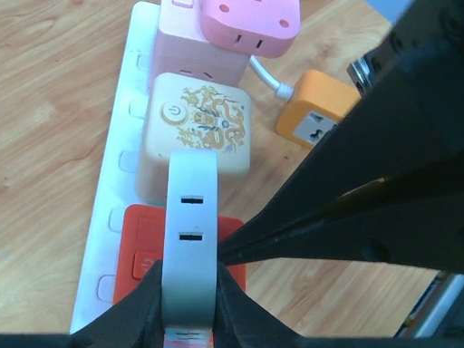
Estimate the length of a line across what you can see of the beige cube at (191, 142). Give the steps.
True size: about 5.6 cm
Endpoints: (143, 135), (249, 152)
Apparent size = sqrt((249 - 143)^2 + (152 - 135)^2) = 107 px
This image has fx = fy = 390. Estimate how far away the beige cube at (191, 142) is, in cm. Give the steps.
Depth = focal length * true size / apparent size = 390 * 5.6 / 107 = 20.4 cm
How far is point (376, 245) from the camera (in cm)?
11.1
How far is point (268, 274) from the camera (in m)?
0.280
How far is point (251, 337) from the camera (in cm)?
8.0
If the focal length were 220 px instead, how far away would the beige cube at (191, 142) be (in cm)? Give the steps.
Depth = focal length * true size / apparent size = 220 * 5.6 / 107 = 11.5 cm
